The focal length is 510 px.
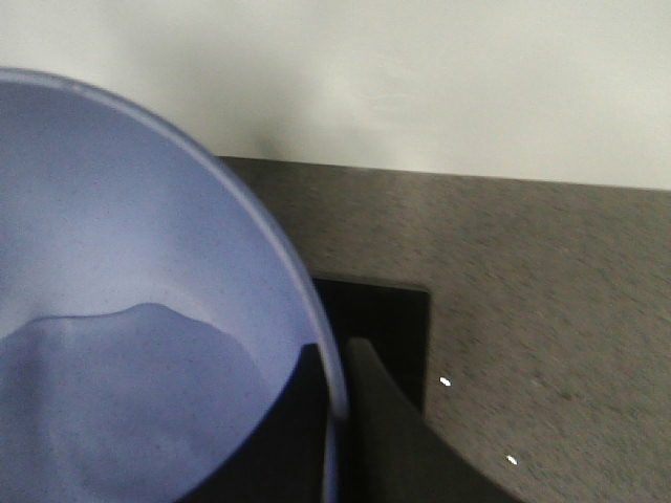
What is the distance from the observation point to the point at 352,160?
43.7 cm

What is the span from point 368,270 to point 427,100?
0.133 m

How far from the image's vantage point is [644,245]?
388mm

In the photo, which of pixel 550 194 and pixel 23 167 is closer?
pixel 23 167

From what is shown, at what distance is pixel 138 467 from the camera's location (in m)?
0.157

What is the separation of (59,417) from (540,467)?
0.905 ft

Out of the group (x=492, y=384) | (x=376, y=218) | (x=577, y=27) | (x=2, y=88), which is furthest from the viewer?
(x=376, y=218)

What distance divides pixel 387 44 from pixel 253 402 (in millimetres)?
252

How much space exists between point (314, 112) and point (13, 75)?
0.271 meters

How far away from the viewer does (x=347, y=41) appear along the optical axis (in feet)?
1.073

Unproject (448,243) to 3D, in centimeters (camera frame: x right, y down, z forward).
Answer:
(8.5, 0.2, 40.1)

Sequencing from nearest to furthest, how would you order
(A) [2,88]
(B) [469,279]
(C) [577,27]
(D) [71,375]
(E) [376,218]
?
(A) [2,88] < (D) [71,375] < (C) [577,27] < (B) [469,279] < (E) [376,218]

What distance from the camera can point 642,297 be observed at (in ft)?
1.212

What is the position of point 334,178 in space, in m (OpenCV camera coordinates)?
(-0.004, -0.053, 0.440)

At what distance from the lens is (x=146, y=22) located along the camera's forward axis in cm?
32.5

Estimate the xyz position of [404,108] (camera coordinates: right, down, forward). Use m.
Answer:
(0.047, -0.096, 0.373)

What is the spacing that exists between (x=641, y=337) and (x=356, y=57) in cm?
27.1

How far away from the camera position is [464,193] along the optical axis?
422 mm

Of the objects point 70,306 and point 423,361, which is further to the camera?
point 423,361

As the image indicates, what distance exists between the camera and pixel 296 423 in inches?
3.15

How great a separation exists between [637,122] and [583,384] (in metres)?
0.193

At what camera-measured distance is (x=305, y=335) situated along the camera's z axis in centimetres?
13.9

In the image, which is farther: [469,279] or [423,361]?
[469,279]
